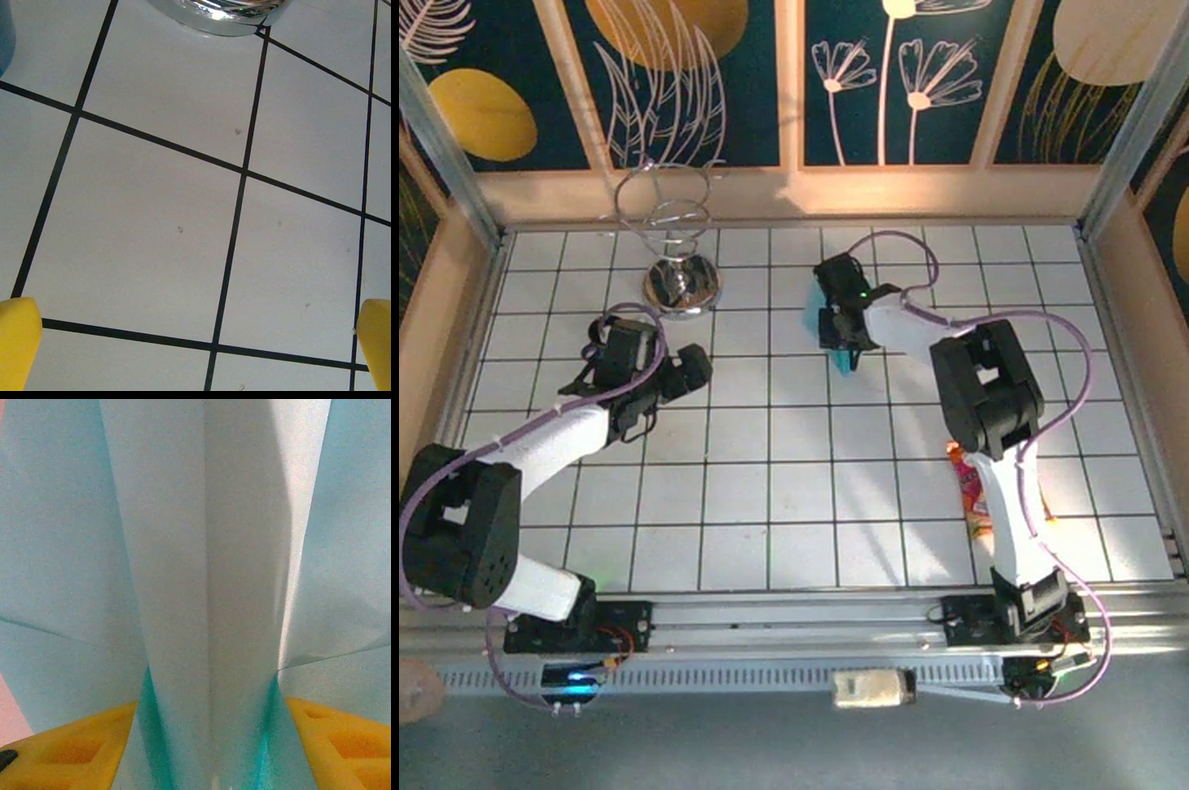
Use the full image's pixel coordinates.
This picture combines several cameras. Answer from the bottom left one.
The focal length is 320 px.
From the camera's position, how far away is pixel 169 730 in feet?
0.30

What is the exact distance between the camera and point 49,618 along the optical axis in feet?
0.32

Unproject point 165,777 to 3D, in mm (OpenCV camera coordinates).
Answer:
(-9, 53, 92)

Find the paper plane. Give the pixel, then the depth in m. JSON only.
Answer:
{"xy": [207, 546], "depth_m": 0.085}

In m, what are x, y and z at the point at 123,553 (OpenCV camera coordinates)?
(-0.021, -0.012, 0.096)

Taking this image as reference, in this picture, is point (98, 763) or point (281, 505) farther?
point (281, 505)

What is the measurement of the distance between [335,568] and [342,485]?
24mm

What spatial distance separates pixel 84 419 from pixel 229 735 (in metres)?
0.10

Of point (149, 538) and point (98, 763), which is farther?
point (149, 538)

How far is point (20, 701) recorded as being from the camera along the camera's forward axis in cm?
9.8

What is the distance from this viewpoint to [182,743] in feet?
0.29

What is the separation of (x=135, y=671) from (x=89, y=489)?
56 mm

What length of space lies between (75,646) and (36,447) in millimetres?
62

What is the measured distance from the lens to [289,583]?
91 millimetres

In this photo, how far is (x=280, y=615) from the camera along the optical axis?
0.295ft

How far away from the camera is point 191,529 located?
0.280ft

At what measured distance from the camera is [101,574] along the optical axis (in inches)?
3.80

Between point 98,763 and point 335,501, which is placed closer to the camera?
point 98,763
